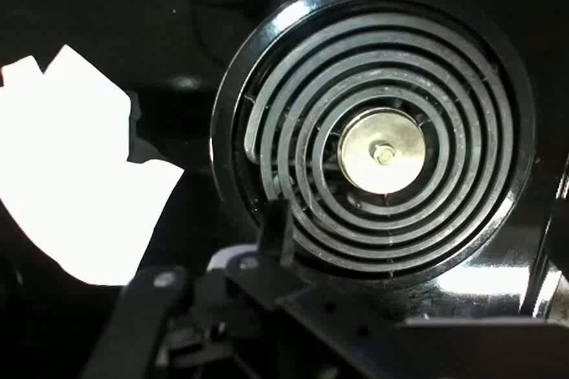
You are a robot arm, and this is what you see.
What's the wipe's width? 105 mm.
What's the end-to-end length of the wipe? 153 mm.
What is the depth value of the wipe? 328 mm.
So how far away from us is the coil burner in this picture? 330 mm.
